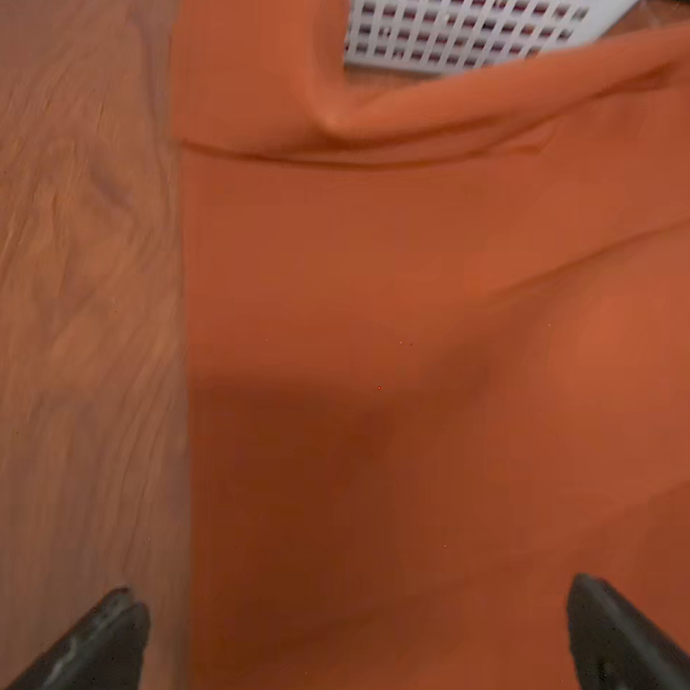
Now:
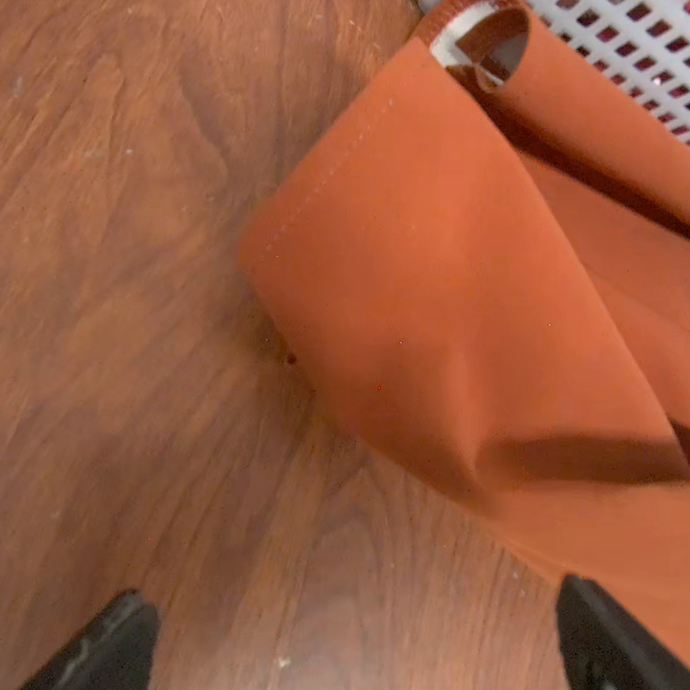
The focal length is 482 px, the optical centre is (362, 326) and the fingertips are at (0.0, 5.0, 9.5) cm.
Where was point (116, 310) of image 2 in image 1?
[77, 329]
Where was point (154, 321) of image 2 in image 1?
[102, 327]
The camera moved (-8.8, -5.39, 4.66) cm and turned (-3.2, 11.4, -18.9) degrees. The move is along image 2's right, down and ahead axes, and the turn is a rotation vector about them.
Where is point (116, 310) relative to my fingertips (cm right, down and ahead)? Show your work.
Same point in image 1: (77, 329)
Lens distortion: small
Without the rotation = (77, 329) rotated by (3.2, -11.4, 18.9) degrees = (-50, 176)
Parallax in x = -50 - 116 = -166 px
Pixels from centre = -50 - 362 = -412 px
Depth = (focal length * move right - pixels from centre * move ahead) / parallax = (482 * (-8.8) - (-412) * 4.66) / (-166) = (-4241.6 - (-1919.92)) / (-166) = -2321.68 / (-166) = 14.0 cm
Right of the camera = (x - centre x) * depth / focal length = (116 - 362) * 14.0 / 482 = -7.1 cm
Down from the camera = (y - centre y) * depth / focal length = (310 - 326) * 14.0 / 482 = -0.5 cm
From the fingertips = (right, down, depth) - fingertips = (-7.1, -0.5, 14.0) - (0.0, 5.0, 9.5) = (-7.1, -5.5, 4.5) cm
Would the fingertips close on that exact spot? no
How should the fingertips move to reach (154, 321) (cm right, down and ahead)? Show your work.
Same point in image 1: (102, 327)
Lens distortion: small
Without the rotation = (102, 327) rotated by (3.2, -11.4, 18.9) degrees = (-18, 184)
Parallax in x = -18 - 154 = -172 px
Pixels from centre = -18 - 362 = -380 px
Depth = (focal length * move right - pixels from centre * move ahead) / parallax = (482 * (-8.8) - (-380) * 4.66) / (-172) = (-4241.6 - (-1770.8)) / (-172) = -2470.8 / (-172) = 14.4 cm
Right of the camera = (x - centre x) * depth / focal length = (154 - 362) * 14.4 / 482 = -6.2 cm
Down from the camera = (y - centre y) * depth / focal length = (321 - 326) * 14.4 / 482 = -0.1 cm
From the fingertips = (right, down, depth) - fingertips = (-6.2, -0.1, 14.4) - (0.0, 5.0, 9.5) = (-6.2, -5.1, 4.9) cm
Would the fingertips close on that exact spot? no
